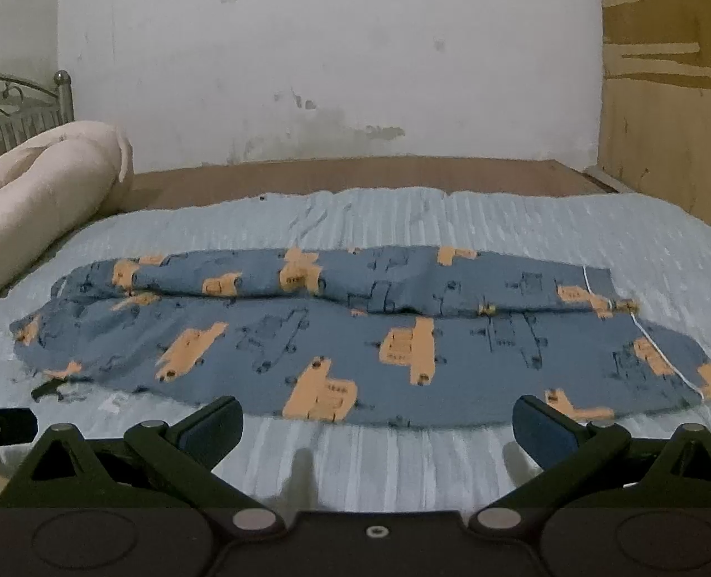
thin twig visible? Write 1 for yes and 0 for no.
0
Is a wooden panel in the frame? Write 1 for yes and 0 for no.
1
